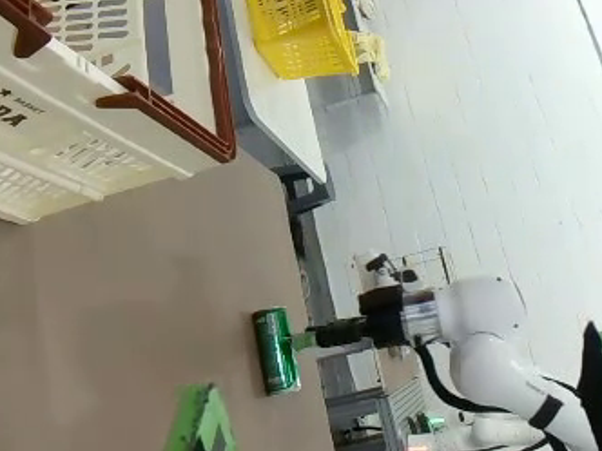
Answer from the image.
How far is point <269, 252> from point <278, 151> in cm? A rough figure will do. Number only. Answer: 38
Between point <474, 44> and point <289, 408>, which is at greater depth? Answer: point <474, 44>
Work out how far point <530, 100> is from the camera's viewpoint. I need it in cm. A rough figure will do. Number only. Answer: 422
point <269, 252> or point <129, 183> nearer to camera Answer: point <129, 183>
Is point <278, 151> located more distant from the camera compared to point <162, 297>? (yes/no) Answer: Yes
